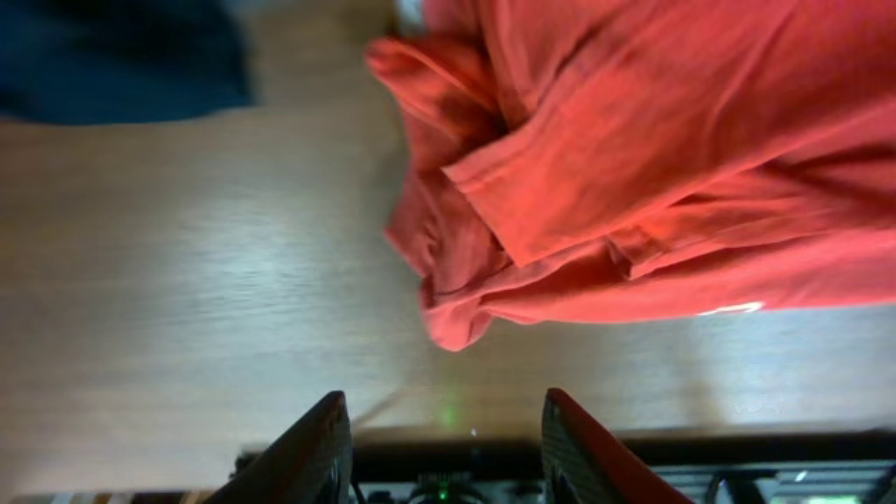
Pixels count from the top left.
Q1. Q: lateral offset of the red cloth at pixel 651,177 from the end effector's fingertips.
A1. Best guess: 9.4 cm to the right.

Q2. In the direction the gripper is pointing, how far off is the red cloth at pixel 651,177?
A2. 13.2 cm.

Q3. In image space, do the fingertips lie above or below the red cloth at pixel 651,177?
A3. The fingertips appear below the red cloth at pixel 651,177 in the photo.

